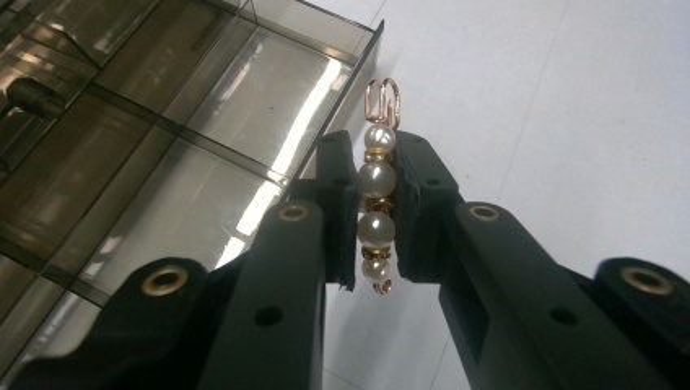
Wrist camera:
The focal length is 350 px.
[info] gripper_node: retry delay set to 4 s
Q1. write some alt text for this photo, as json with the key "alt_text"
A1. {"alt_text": "a dark two-fingered gripper holding a pearl and gold beaded piece beside a clear divided tray"}

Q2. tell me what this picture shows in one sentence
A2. a dark gripper is holding a small piece made of white pearly beads and gold-toned metal over a pale surface, next to a see-through tray with compartments.

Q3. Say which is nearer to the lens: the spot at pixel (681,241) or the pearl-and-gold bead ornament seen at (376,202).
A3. pearl-and-gold bead ornament seen at (376,202)

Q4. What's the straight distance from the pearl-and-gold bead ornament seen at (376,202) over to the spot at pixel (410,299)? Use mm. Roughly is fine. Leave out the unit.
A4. 59

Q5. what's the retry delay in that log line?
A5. the retry delay is set to 4 s.

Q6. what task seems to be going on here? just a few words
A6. picking up or placing a small beaded item

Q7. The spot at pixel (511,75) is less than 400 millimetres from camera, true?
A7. Yes

